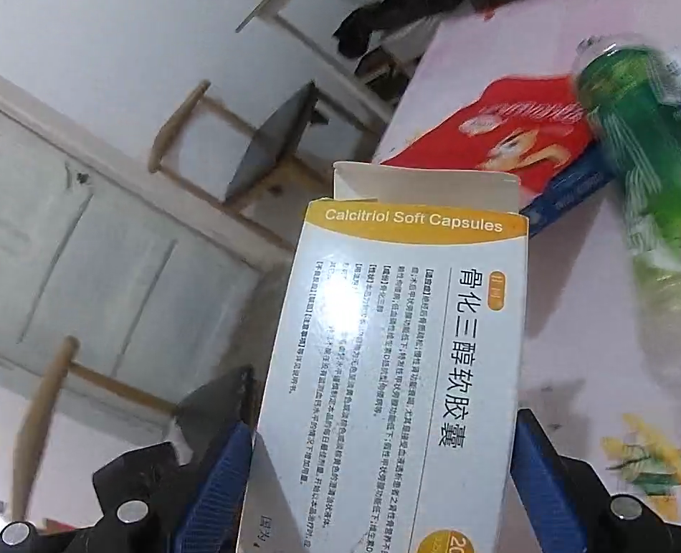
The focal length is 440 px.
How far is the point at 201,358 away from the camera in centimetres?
179.4

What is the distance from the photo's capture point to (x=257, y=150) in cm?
138.4

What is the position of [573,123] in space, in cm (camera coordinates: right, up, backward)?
(16.2, 11.2, -26.9)

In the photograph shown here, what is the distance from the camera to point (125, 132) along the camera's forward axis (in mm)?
1358

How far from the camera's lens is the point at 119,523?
2.65 inches

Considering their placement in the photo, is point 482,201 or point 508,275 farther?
point 482,201

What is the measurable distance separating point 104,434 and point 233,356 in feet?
2.054

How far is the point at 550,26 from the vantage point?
431mm

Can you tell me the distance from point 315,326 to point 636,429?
0.186 m

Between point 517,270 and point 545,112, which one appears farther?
point 545,112

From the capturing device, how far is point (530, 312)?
280 mm

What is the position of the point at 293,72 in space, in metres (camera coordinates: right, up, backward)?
(-0.191, 0.792, -1.578)

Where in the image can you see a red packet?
(517, 133)

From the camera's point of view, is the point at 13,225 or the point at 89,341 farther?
the point at 89,341

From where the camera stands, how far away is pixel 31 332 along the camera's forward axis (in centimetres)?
139.6

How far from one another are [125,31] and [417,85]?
1.285m

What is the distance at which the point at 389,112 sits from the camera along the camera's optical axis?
4.078 feet

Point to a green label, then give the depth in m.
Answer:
(668, 197), 0.162 m

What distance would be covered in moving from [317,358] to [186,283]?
5.677 ft
